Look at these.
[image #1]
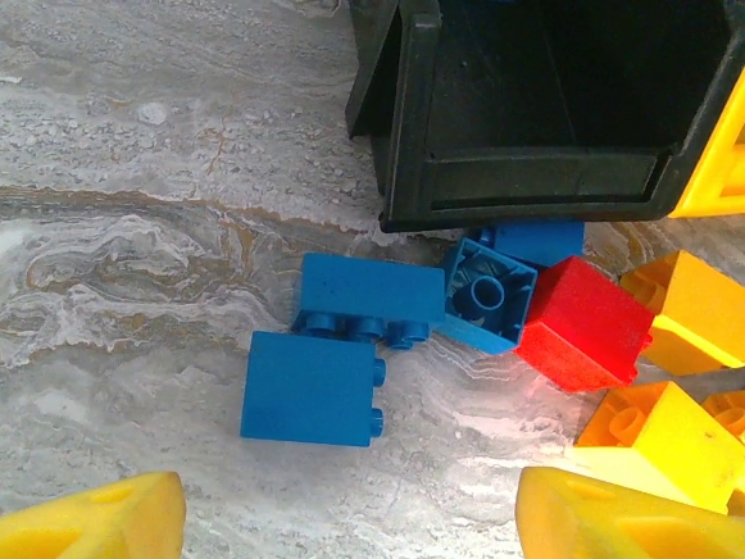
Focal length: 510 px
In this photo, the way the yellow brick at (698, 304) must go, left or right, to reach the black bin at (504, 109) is left.
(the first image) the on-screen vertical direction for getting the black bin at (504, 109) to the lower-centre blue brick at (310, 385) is down
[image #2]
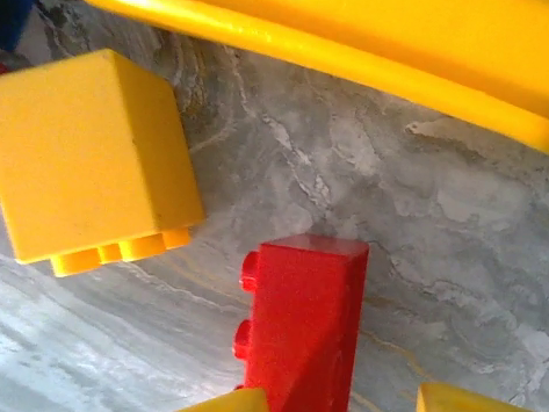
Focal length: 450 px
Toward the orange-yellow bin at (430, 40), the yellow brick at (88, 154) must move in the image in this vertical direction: up.
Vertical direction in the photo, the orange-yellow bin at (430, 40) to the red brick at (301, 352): down.
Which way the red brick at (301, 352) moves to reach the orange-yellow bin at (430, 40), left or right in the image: right.
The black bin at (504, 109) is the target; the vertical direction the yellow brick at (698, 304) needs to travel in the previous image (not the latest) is up.
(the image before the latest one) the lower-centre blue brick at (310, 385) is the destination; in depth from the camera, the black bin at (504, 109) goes closer
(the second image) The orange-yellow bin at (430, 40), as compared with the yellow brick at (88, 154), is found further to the right in the image.
